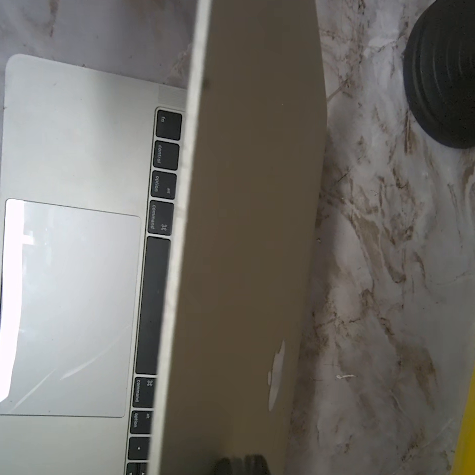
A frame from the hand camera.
Please, the length of the trackpad? Report lengths in cm. Format: JSON
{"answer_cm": 13.9}

I'm wondering how far the laptop located at column 158, row 186 is from the trackpad located at column 71, row 252. Report lengths in cm. Format: JSON
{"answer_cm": 7.4}

